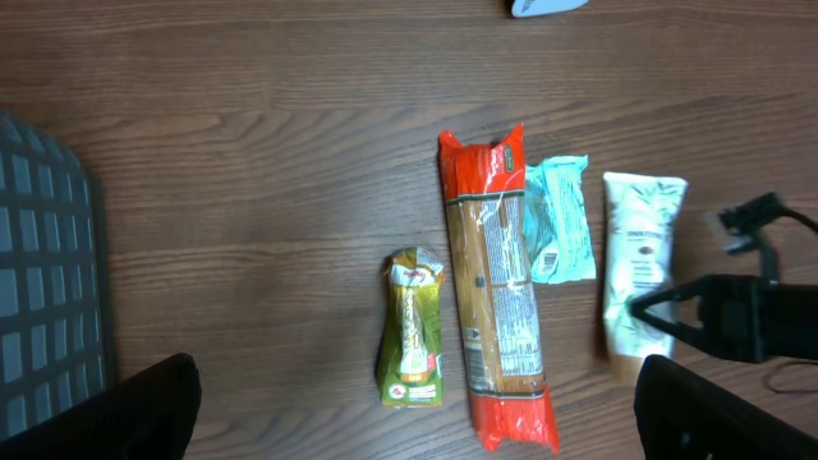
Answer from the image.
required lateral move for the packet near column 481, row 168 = right
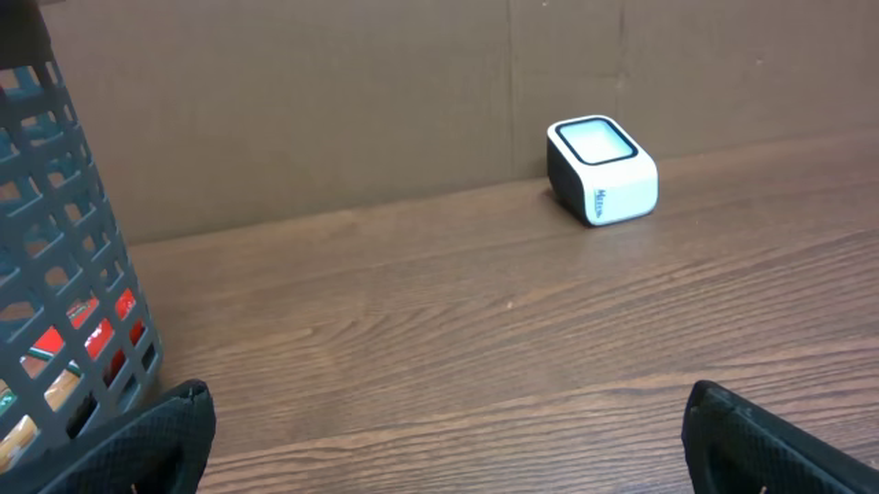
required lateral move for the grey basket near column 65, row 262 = left
